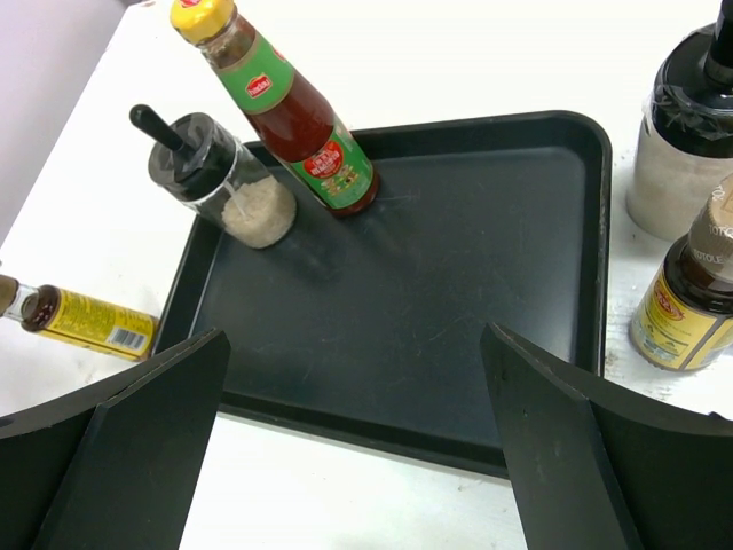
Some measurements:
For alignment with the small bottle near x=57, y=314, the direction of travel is left.
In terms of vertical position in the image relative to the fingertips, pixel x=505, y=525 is further down.
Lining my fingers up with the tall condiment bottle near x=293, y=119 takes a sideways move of 4.0 cm to the left.
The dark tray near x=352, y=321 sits 19.0 cm from the gripper's fingertips.
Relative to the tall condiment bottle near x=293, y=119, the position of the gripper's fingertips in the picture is lower.
